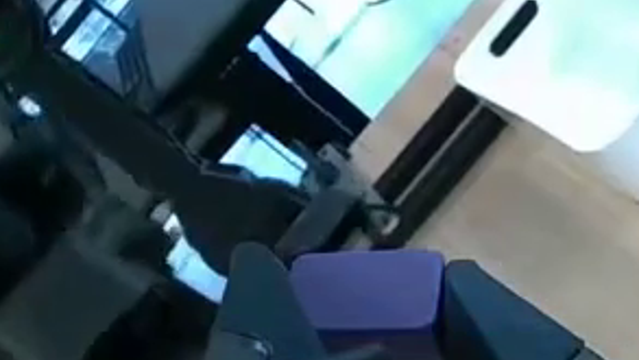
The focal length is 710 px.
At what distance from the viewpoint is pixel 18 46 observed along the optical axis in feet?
1.717

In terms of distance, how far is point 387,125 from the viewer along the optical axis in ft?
2.504

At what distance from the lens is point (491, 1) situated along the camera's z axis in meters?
0.754

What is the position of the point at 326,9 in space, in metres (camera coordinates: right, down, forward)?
(0.036, -0.767, 3.188)

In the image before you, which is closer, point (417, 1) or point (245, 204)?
point (245, 204)

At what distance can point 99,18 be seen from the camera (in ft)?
10.350

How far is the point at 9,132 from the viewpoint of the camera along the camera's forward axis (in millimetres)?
332

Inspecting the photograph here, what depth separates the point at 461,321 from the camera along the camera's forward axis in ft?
0.293

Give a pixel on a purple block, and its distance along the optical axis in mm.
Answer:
[367,293], 105 mm

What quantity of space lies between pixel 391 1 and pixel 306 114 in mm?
1888

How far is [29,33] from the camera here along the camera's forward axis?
525 millimetres

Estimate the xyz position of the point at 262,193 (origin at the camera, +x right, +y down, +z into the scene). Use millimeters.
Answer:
(-43, 10, 561)

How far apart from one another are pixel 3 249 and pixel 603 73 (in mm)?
467

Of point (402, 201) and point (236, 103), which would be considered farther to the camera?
point (236, 103)

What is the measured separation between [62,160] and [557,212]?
358mm

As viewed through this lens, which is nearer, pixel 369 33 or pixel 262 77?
pixel 262 77

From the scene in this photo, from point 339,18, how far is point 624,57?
2545mm

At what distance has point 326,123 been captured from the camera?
105.0cm
